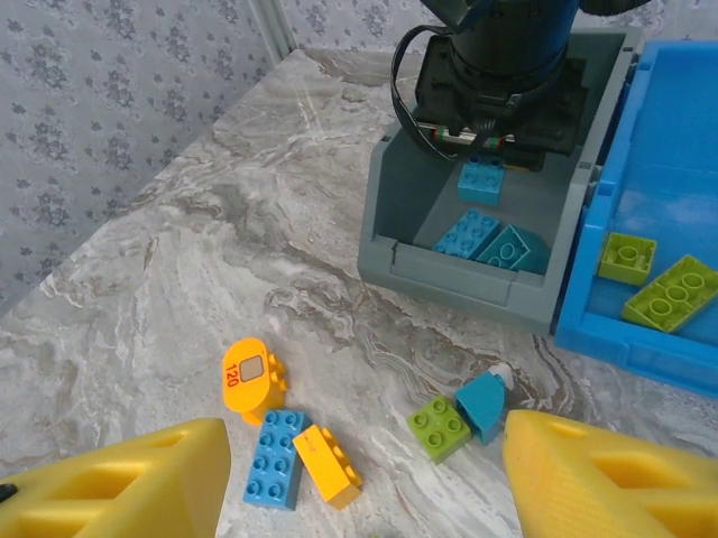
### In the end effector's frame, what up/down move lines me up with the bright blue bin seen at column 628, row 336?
down: 3.0 inches

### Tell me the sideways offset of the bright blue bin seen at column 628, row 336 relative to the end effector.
right: 6.3 inches

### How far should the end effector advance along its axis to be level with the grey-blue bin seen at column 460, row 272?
8.5 inches

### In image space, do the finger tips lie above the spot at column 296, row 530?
yes

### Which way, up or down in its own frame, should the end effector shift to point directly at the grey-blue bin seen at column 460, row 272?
down

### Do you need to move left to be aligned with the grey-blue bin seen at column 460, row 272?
no

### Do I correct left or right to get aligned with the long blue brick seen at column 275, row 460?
left

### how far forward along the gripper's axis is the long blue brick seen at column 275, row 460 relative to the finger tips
5.8 inches

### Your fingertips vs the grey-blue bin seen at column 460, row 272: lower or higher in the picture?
lower

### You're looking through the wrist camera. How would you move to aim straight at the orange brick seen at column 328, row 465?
left: 0.8 inches; down: 6.4 inches

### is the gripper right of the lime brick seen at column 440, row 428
no

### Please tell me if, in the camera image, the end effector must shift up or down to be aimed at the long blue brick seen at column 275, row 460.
down

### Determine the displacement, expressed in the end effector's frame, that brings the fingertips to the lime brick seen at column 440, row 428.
right: 2.1 inches; down: 5.8 inches; forward: 5.9 inches

